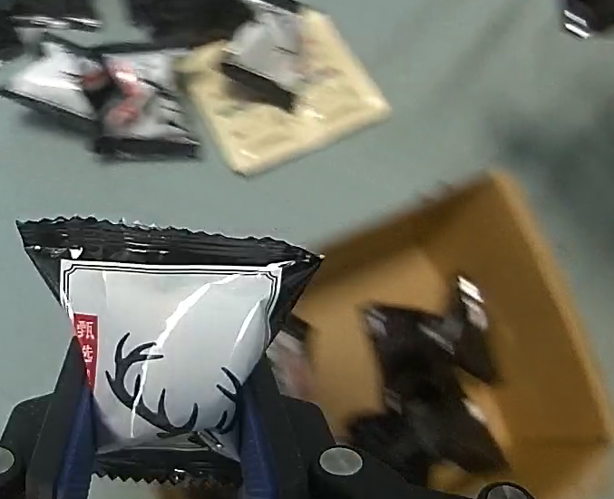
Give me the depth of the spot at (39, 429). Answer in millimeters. 79 mm from the camera.
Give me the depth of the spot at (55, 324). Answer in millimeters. 235 mm from the camera.
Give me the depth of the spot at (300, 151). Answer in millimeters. 289 mm from the camera.
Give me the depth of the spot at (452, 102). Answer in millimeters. 321 mm from the camera.
